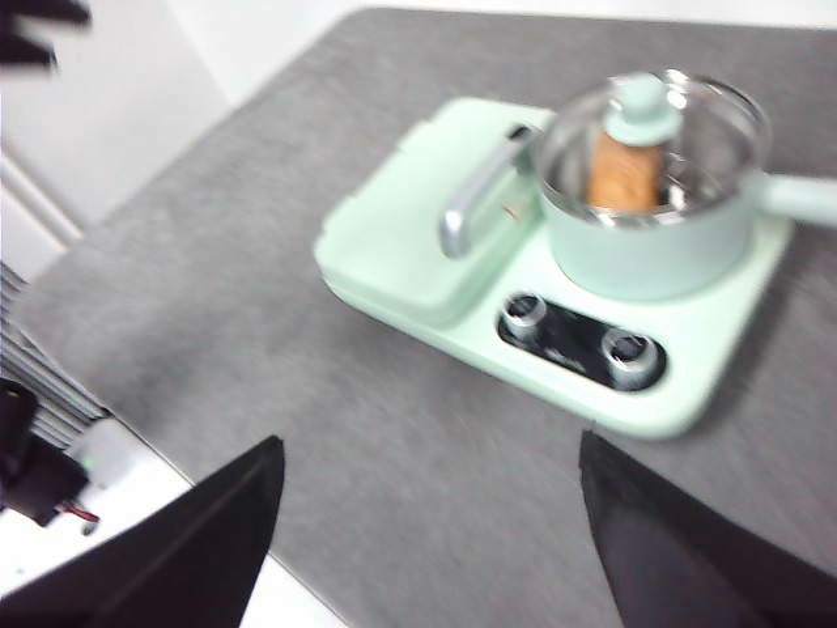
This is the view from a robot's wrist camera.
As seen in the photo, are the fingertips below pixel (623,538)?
No.
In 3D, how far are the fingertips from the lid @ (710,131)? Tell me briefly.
Distance from the fingertips to the lid @ (710,131): 406 mm.
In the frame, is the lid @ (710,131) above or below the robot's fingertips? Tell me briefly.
In the frame, the lid @ (710,131) is above the robot's fingertips.
